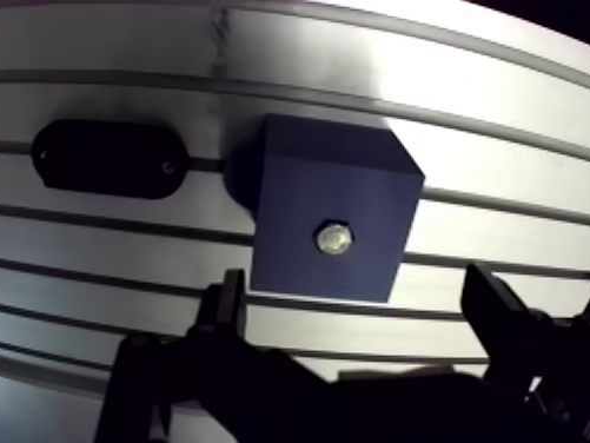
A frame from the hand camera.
Which object has the greater depth, the spot at (551, 282) or the spot at (292, 28)?
A: the spot at (292, 28)
B: the spot at (551, 282)
B
What's the camera depth reading for the spot at (190, 174)?
A: 6.4 inches
B: 3.8 inches
C: 10.8 inches
C
what is distance between the spot at (505, 41) and the spot at (551, 282)
A: 15.7 inches
B: 7.8 inches
B
depth of the spot at (538, 27)
A: 30.5 inches
B: 16.6 inches
C: 9.0 inches
C
Identify the one closer to the camera: the spot at (105, 207) or the spot at (192, 72).
A: the spot at (192, 72)
B: the spot at (105, 207)
A
